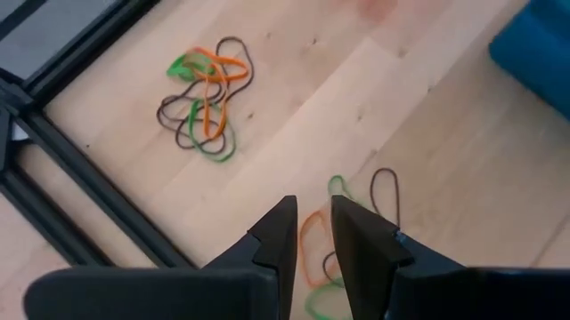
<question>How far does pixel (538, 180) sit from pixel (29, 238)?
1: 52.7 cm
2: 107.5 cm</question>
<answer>1: 52.7 cm</answer>
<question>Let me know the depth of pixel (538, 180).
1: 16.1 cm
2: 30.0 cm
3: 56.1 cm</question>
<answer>2: 30.0 cm</answer>
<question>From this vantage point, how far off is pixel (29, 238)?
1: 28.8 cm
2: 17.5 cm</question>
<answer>1: 28.8 cm</answer>
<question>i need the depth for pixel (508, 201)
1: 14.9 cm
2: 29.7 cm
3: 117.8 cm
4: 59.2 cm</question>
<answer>2: 29.7 cm</answer>
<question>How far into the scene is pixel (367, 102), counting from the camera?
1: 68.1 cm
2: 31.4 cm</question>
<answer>2: 31.4 cm</answer>
